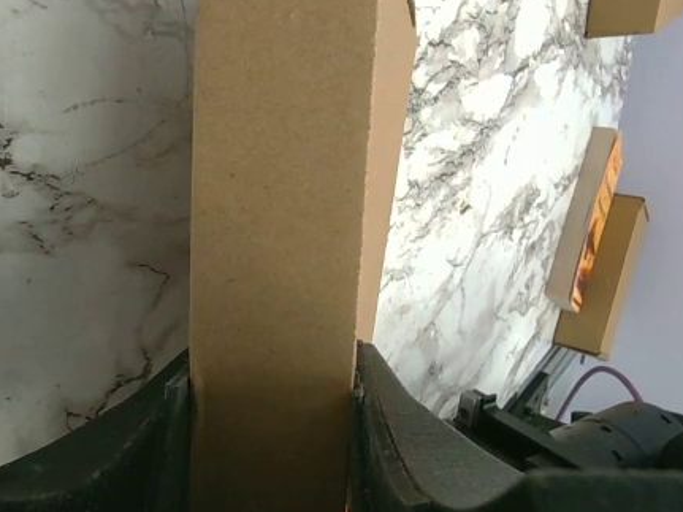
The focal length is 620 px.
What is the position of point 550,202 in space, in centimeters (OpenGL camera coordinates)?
(18.3, 4.7, -55.6)

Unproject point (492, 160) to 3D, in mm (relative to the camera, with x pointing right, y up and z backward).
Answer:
(96, 61, -406)

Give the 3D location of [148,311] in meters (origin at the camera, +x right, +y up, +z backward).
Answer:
(-0.057, -0.016, -0.181)

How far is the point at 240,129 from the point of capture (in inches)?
4.12

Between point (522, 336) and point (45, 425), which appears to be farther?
point (522, 336)

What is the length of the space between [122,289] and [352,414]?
8.7 cm

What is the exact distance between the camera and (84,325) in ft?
0.531

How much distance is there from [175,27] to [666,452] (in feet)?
1.014

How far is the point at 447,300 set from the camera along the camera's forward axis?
0.393 metres

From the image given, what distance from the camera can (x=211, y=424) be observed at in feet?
0.369

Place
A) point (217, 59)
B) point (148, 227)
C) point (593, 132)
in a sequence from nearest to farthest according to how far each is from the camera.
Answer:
point (217, 59), point (148, 227), point (593, 132)

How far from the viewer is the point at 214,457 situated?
0.373 ft

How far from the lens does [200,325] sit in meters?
0.110

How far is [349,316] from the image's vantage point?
0.110 m

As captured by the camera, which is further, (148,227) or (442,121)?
(442,121)

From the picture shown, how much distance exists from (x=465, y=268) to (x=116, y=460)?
1.150 ft

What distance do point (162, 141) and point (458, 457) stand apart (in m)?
0.126

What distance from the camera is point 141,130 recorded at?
0.164m

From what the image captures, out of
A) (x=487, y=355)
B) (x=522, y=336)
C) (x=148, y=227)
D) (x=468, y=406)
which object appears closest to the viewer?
(x=148, y=227)

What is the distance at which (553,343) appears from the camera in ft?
2.368

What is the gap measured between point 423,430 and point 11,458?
0.116 meters

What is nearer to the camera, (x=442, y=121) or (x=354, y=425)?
(x=354, y=425)

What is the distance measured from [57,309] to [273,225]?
7.8cm
